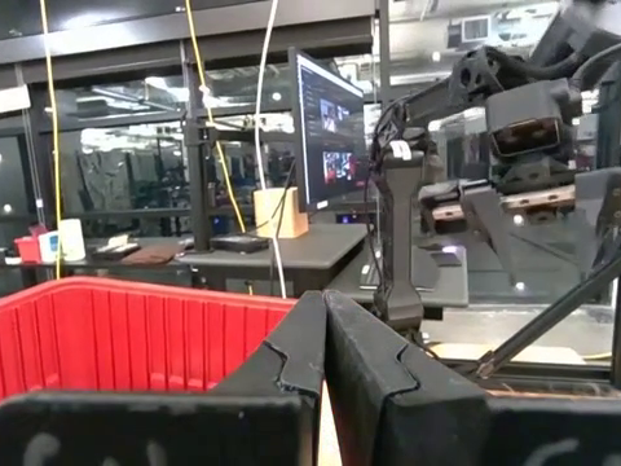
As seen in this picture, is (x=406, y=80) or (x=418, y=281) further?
(x=406, y=80)

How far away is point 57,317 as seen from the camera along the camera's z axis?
0.63 metres

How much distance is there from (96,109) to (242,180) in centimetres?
177.6

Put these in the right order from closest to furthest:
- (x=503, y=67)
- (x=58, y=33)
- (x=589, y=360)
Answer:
(x=503, y=67) → (x=589, y=360) → (x=58, y=33)

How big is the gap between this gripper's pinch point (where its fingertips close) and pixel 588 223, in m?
0.28

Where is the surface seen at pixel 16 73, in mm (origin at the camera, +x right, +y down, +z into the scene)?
(-2710, -1471, 3661)

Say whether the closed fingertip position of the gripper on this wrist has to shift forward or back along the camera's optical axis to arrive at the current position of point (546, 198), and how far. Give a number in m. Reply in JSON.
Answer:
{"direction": "forward", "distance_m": 0.236}

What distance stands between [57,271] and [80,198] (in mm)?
2092

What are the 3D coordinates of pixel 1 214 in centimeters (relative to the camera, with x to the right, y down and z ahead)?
(-313.8, -19.1, 402.6)

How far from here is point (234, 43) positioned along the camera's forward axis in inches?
131.49

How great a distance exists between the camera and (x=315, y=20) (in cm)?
331.9

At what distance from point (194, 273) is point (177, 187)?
2900 mm

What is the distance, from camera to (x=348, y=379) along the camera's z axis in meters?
0.08

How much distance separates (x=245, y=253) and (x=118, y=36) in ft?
9.75

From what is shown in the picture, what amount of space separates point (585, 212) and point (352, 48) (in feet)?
11.79

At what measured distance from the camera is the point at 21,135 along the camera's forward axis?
3.85m

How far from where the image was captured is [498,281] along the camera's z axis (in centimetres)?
390.3

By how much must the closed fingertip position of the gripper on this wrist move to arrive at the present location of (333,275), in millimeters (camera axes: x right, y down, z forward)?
(58, 99, 1081)

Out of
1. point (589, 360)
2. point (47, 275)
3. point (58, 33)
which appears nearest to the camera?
point (589, 360)

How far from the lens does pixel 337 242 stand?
1.40 m

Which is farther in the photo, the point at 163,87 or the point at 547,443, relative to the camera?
the point at 163,87

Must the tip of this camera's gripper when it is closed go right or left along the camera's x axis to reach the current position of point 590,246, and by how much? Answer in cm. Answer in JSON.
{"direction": "right", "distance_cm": 19.6}

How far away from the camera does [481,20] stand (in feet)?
11.85

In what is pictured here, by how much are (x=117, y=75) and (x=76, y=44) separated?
0.38 m

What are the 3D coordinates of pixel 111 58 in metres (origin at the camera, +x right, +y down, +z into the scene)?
(-1.725, -1.508, 3.514)

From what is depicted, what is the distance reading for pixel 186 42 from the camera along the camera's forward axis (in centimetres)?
339.0
